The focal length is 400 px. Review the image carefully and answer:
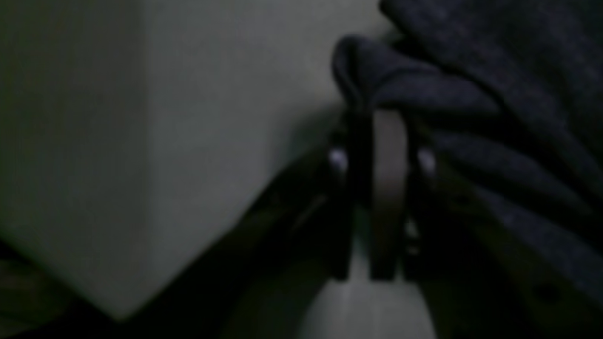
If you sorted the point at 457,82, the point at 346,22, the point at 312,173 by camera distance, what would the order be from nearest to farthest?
1. the point at 312,173
2. the point at 457,82
3. the point at 346,22

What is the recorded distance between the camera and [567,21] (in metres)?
0.13

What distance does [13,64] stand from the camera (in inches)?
7.62

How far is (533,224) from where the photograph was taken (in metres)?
0.14

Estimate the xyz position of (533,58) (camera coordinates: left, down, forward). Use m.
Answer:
(-0.085, -0.041, 0.134)

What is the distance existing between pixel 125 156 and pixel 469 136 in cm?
14.0

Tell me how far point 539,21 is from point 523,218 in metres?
0.07

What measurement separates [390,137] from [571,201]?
8.7 cm

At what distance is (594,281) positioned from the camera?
13.2cm

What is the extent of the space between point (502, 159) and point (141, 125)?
0.15 metres

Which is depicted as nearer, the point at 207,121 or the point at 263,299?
the point at 263,299

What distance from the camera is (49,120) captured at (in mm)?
189

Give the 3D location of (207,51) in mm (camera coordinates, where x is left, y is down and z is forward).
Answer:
(38, -50, 177)

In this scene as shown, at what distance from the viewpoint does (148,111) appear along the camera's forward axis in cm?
18.0

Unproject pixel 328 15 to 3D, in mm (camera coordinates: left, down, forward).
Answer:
(-12, -64, 167)

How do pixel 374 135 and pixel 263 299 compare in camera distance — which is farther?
pixel 374 135

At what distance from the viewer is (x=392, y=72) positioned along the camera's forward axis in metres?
0.14

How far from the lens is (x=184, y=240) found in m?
0.17

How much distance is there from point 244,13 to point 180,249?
0.332ft

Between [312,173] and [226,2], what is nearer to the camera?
[312,173]

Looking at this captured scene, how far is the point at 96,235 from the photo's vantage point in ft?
0.60

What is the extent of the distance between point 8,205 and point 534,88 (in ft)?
0.72

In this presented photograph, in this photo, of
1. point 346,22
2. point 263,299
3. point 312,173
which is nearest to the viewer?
point 263,299
